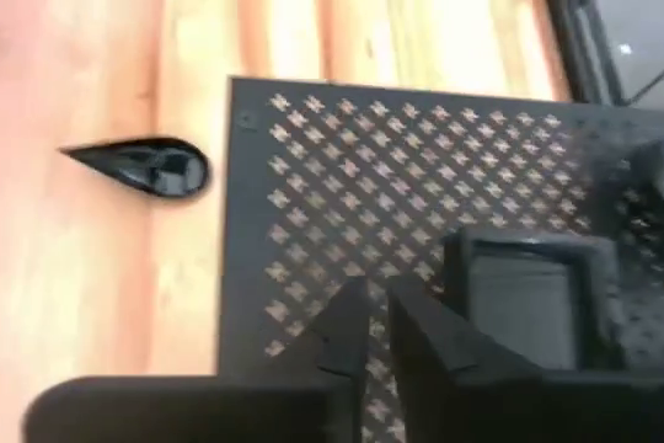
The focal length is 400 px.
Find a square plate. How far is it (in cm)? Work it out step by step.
Position in the image: (530, 302)
Edges: (446, 293), (618, 304)
Size in pixels = sqrt((618 - 446)**2 + (304 - 293)**2) = 172 px
Physical size ~ 6.6 cm
Distance = focal length * physical size / size in pixels = 400 * 6.6 / 172 = 15.3 cm
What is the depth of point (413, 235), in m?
0.179
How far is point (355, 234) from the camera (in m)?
0.175
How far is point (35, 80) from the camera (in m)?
0.307
